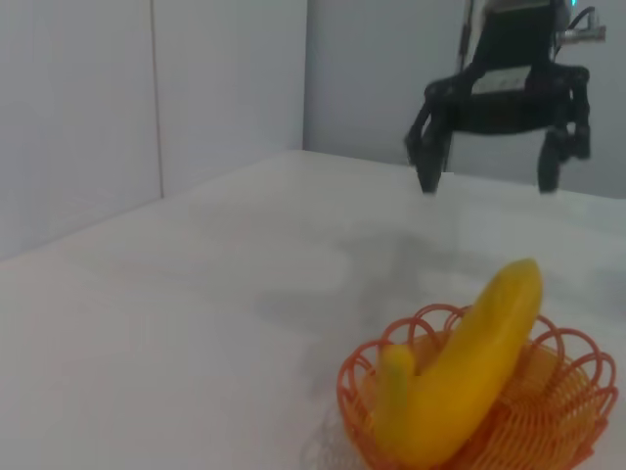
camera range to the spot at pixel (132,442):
32 centimeters.
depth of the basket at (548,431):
32 centimeters.
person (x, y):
No person in view.
